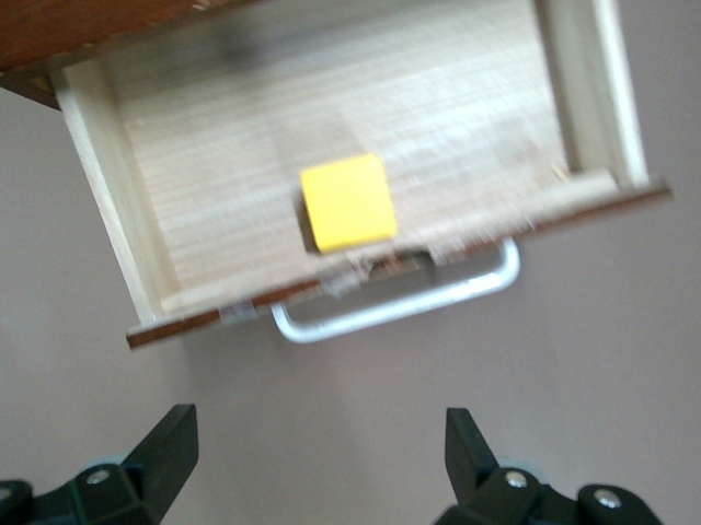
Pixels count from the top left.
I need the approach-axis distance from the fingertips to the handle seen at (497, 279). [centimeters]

12.7 cm

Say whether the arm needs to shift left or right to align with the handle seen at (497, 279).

right

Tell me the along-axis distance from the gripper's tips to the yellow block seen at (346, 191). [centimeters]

10.8 cm

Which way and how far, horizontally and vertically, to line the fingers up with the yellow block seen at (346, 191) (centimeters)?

right by 0.8 cm, up by 9.2 cm

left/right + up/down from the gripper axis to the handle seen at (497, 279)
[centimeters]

right by 11.0 cm, up by 3.5 cm

